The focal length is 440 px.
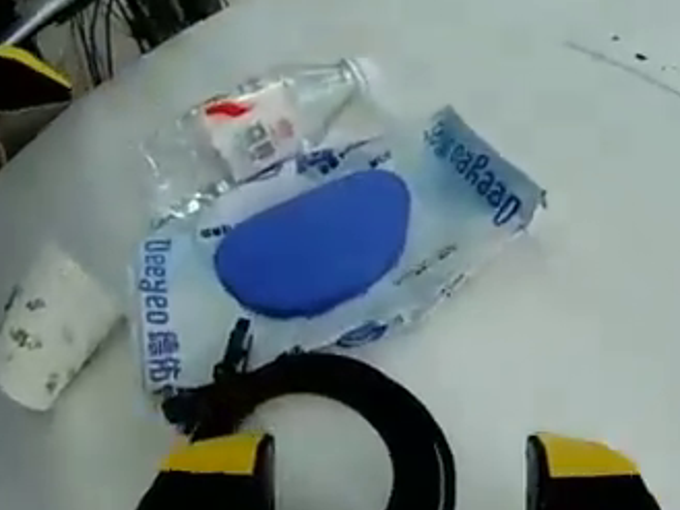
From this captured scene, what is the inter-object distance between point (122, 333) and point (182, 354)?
0.201 feet

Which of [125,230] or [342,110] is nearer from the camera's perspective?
[342,110]

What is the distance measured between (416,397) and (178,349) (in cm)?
11.7

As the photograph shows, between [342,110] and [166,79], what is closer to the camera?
[342,110]

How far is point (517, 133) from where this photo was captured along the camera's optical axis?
9.65 inches

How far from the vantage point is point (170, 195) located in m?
0.253

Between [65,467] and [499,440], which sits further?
[65,467]

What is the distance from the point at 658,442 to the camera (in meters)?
0.127

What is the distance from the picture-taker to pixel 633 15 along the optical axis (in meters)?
0.307

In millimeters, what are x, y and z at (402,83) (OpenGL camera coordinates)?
(44, 128, -306)

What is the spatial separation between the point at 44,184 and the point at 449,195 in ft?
1.355

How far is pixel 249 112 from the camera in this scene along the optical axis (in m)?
0.240

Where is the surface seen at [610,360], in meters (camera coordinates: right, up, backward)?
(0.112, -0.046, -0.154)

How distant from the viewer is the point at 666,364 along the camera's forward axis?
5.65 inches

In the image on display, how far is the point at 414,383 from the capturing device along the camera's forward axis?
0.176 m

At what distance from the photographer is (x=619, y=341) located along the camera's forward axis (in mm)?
157

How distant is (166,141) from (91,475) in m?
0.197

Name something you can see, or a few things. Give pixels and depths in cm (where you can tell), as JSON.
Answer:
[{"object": "cable", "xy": [435, 473]}, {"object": "patterned paper cup", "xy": [48, 323], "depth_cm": 19.0}, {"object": "blue pad bag", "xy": [327, 246], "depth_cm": 21.7}, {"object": "bottle", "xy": [249, 133], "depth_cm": 24.3}]
